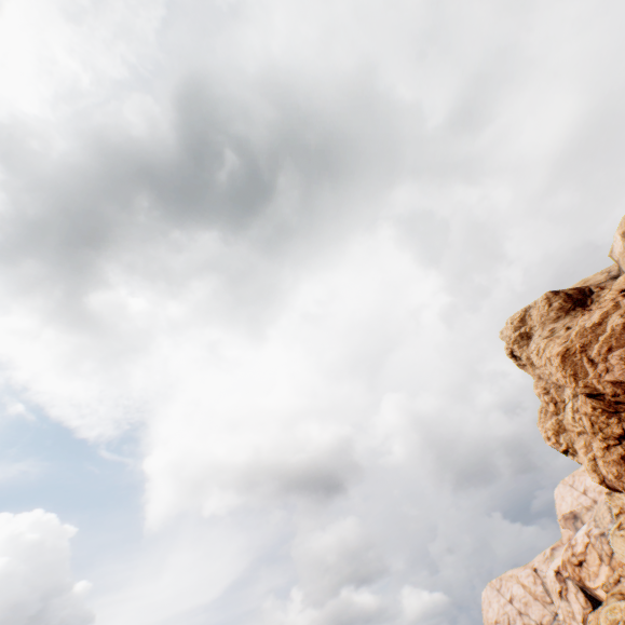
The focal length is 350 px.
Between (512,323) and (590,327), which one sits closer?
(590,327)

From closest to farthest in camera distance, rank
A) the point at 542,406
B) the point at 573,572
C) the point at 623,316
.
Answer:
the point at 623,316
the point at 542,406
the point at 573,572

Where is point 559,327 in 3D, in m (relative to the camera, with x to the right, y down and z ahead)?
(24.90, 1.52, 31.70)

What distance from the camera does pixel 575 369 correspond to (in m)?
22.0

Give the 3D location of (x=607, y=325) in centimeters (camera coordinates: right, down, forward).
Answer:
(1990, 89, 2125)

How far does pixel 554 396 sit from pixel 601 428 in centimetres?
556

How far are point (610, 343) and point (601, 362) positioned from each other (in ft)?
4.13

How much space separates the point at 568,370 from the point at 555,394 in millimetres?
5610

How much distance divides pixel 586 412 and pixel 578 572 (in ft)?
282

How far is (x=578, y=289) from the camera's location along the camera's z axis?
106 ft

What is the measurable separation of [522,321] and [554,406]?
1206 cm

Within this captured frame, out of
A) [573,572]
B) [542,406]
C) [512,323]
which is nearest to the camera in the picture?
[542,406]

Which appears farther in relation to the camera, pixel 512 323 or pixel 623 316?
pixel 512 323

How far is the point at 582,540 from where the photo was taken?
75.2 meters

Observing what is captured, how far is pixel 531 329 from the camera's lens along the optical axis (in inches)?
1371

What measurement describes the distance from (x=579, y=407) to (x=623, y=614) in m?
68.9

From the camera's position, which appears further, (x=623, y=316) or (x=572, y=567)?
(x=572, y=567)

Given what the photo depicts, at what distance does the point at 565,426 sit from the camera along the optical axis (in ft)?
84.1

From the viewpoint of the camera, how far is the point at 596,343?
2136 centimetres

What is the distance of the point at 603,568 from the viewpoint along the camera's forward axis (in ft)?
227

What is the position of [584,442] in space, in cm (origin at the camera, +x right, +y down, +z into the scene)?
(2024, 926, 2327)

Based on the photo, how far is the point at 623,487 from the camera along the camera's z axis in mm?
20576

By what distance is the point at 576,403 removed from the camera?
2419 cm
